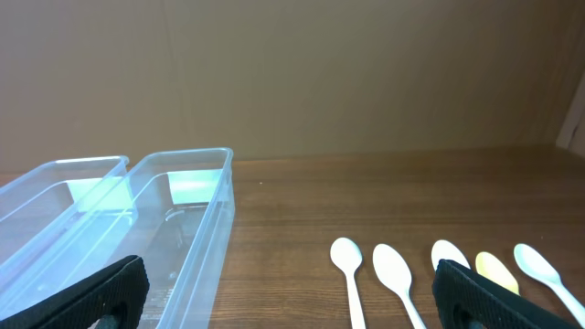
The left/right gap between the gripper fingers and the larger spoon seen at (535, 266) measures 10.3 in to the right.
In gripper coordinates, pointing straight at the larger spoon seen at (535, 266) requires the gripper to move down.
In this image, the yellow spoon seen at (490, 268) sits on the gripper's right.
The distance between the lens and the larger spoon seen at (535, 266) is 12.3 in.
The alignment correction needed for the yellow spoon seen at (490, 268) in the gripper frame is 8.4 in to the right and 6.3 in down.
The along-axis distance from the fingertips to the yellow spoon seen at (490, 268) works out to 6.6 in.
